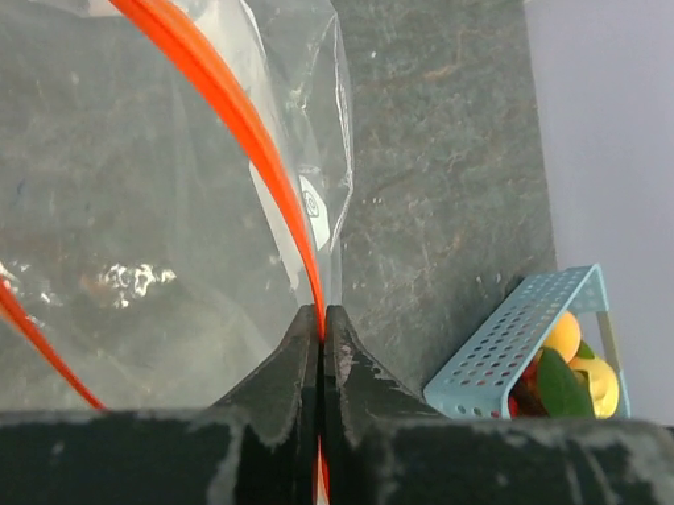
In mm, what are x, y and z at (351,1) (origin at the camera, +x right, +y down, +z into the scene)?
(12, -214, 437)

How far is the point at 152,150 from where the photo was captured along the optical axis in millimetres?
291

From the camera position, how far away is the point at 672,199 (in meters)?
0.664

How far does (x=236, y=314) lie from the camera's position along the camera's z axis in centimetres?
32.3

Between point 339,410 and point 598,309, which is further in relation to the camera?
point 598,309

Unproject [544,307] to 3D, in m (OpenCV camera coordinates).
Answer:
(0.209, 0.056, 0.522)

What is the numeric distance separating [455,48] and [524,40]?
20.9 centimetres

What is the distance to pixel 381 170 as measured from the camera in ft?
1.466

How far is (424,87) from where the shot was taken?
0.509m

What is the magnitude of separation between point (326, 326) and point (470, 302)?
43.5 cm

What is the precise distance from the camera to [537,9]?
753mm

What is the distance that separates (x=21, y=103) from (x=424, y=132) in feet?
1.160

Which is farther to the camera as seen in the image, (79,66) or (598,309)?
(598,309)

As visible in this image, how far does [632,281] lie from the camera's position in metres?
0.702

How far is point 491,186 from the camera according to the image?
0.596 meters

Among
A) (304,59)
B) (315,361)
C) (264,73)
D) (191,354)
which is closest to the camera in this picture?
(315,361)

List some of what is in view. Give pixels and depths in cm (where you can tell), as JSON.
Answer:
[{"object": "bag", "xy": [124, 198], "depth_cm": 27.6}, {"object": "zipper strip", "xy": [210, 92]}]

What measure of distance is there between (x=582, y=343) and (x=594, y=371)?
3.1cm
